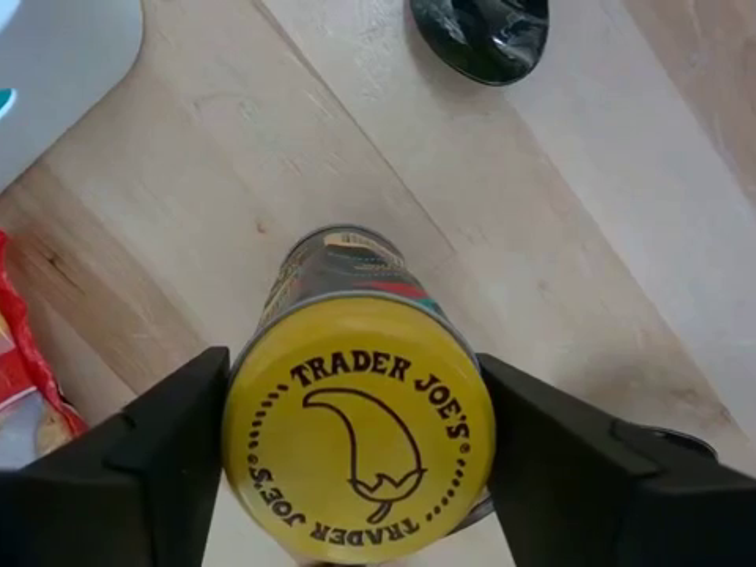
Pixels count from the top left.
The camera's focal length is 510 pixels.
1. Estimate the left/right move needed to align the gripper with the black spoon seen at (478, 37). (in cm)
right 4.0 cm
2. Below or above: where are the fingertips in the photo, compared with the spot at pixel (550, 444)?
above
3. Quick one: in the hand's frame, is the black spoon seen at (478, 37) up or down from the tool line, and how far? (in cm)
up 7.1 cm
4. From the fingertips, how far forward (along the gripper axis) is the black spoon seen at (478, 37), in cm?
6.6 cm
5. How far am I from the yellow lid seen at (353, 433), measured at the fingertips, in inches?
1.0 in
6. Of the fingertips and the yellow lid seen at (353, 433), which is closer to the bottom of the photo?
the yellow lid seen at (353, 433)
